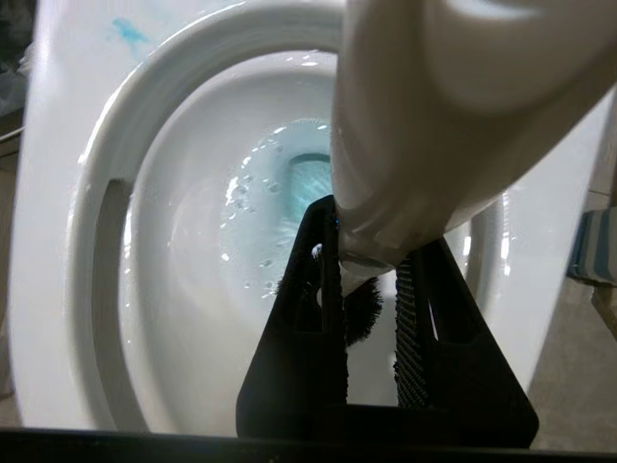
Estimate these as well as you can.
The z-distance from the camera to the surface at (527,357) is 27 cm.
Of the surface at (169,140) and the white toilet bowl seen at (86,193), the more remote from the camera is the surface at (169,140).
Of the surface at (16,116) and the surface at (35,117), nearest the camera position is the surface at (35,117).
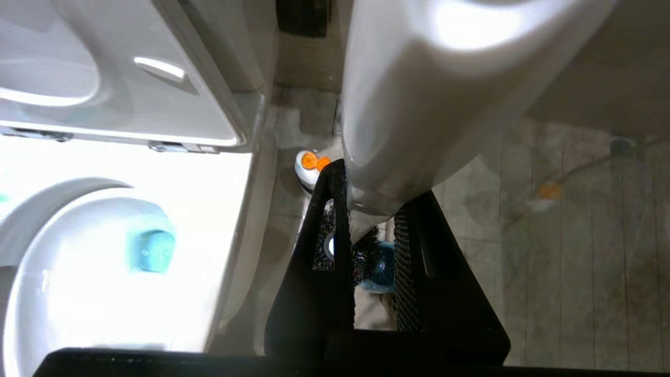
The z-distance from the camera to the surface at (536,129) is 93 cm.
Of the surface at (638,26) and the surface at (274,178), the more remote from the camera is the surface at (274,178).
Of the surface at (221,133) and the cleaner seen at (309,166), nearest the camera position is the surface at (221,133).
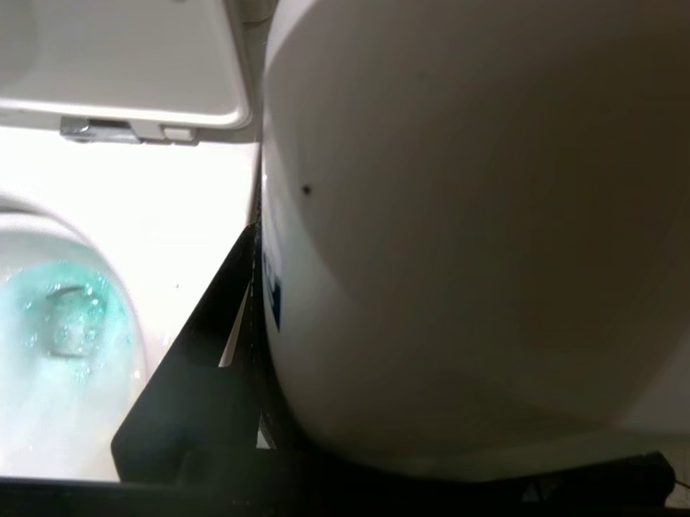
The z-distance from the camera to the surface at (91,97) is 29 cm.
Of the surface at (148,91) and the surface at (111,25), the more remote from the camera is the surface at (148,91).
Of the surface at (100,42) and the surface at (208,120), nearest the camera position is the surface at (100,42).
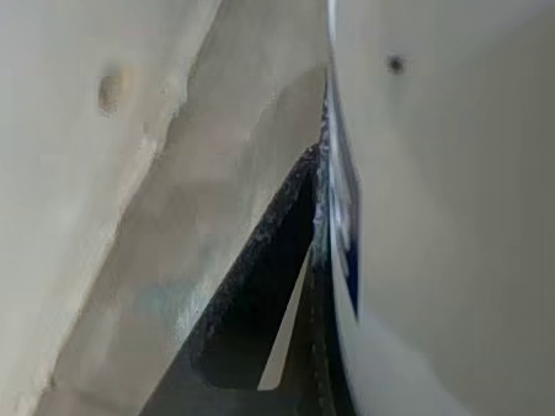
The z-distance from the camera to the surface at (107,344) is 29 cm.
Of the surface at (26,254) and the surface at (219,248), nearest the camera position is the surface at (26,254).
